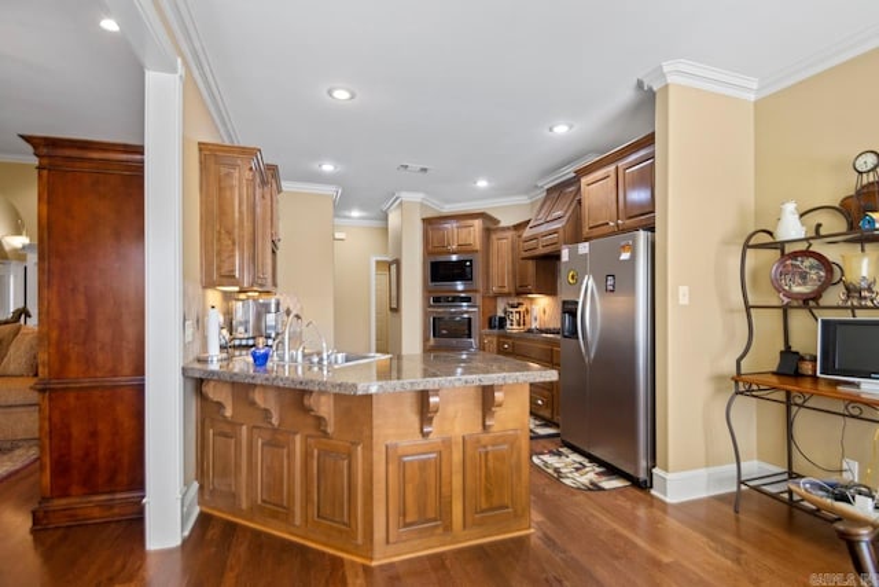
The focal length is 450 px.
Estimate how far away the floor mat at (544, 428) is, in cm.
442.2
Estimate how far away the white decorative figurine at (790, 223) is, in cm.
265.6
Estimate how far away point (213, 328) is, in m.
2.721
